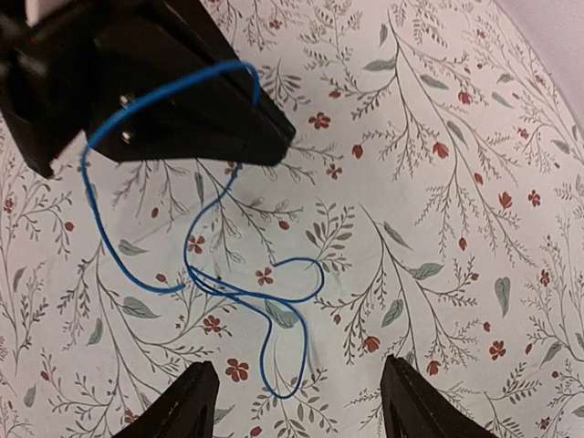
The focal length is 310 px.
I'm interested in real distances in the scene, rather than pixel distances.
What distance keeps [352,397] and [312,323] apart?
2.41 inches

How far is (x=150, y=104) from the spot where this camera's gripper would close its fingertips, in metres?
0.110

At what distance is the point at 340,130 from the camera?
9.49 inches

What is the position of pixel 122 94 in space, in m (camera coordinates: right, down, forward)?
(-0.059, -0.042, 0.091)

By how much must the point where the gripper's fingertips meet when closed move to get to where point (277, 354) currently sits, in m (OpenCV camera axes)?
(-0.012, 0.041, 0.102)

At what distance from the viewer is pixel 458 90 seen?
0.258 meters

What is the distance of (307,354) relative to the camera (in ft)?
0.643

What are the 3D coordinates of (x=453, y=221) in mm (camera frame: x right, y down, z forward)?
(126, 4, 222)

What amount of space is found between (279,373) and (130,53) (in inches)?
7.79

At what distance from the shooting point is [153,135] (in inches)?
4.61

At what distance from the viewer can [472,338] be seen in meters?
0.198

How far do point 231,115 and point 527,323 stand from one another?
10.65 inches

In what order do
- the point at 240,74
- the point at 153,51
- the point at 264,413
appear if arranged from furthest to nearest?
1. the point at 264,413
2. the point at 240,74
3. the point at 153,51

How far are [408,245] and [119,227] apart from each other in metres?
0.220

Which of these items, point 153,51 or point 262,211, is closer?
point 153,51

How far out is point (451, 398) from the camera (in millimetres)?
186

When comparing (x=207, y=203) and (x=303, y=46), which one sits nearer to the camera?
(x=207, y=203)

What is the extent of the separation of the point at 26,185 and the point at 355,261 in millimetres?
309

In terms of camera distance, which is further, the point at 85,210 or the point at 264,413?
the point at 85,210

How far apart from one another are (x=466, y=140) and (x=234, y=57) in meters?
0.224

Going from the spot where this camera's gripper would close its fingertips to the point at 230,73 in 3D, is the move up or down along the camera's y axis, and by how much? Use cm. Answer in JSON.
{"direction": "up", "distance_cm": 10.4}

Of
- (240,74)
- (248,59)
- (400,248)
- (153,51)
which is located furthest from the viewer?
(248,59)

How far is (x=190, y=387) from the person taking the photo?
3.05 inches

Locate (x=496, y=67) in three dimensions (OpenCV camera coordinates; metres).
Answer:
(0.230, -0.168, 0.271)

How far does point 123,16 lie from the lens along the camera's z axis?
78 mm

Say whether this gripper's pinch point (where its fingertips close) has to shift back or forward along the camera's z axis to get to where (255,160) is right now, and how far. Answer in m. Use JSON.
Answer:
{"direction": "forward", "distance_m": 0.029}

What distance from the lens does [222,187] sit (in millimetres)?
226
